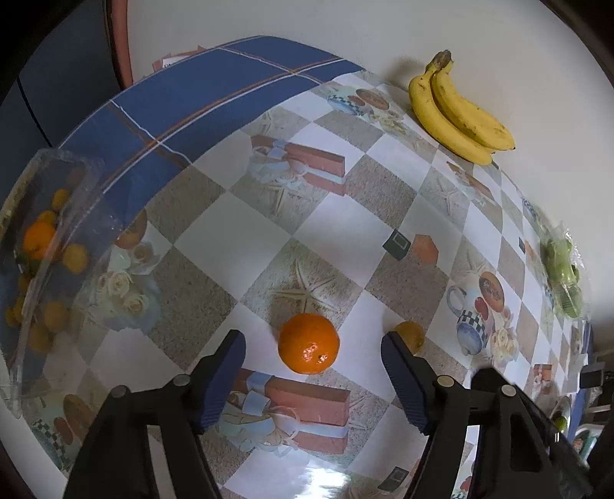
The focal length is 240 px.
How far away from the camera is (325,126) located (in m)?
0.221

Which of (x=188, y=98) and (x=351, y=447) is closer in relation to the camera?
(x=351, y=447)

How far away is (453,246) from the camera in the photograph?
207 millimetres

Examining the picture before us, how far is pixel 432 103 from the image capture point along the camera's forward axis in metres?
0.239

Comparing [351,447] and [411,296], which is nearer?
[351,447]

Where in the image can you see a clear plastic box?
(50, 246)

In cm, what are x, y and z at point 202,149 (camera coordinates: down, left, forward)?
(-11.4, 10.2, 18.4)

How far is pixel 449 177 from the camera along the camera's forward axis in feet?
0.793

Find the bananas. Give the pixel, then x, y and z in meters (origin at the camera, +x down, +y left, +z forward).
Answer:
(459, 111), at (-0.220, -0.205, 0.223)

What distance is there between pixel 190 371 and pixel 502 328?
0.981 ft

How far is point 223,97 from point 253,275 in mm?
228

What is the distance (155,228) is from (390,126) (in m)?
0.287

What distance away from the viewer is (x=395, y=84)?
1.028 ft

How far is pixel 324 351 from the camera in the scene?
0.125m

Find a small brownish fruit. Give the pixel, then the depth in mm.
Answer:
(413, 334), 148 mm

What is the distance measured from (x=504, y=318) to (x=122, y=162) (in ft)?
1.457

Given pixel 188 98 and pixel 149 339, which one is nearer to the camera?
pixel 149 339

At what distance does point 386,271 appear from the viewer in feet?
0.596

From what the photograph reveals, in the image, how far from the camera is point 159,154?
0.173 metres

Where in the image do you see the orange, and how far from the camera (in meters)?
(309, 342), 0.123 meters

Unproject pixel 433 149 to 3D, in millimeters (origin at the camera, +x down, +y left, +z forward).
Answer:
(-162, -164, 256)

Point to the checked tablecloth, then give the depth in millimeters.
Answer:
[345,223], 187 millimeters
